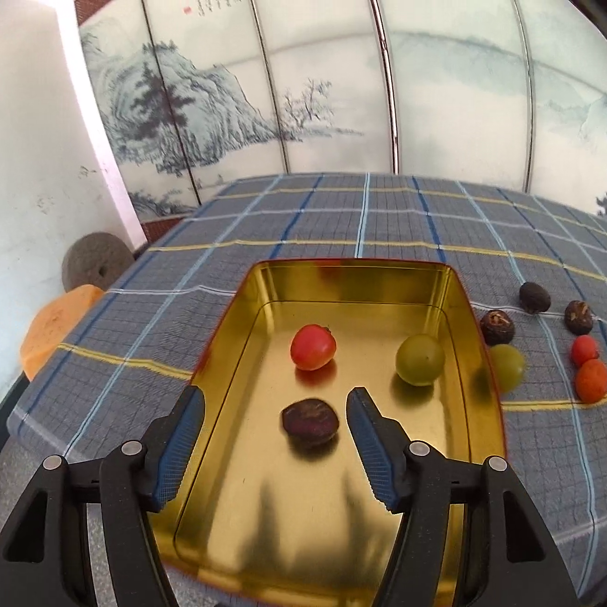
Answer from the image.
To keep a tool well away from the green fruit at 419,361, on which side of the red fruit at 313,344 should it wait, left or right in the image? Left
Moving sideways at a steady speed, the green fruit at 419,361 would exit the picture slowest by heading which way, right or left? Left
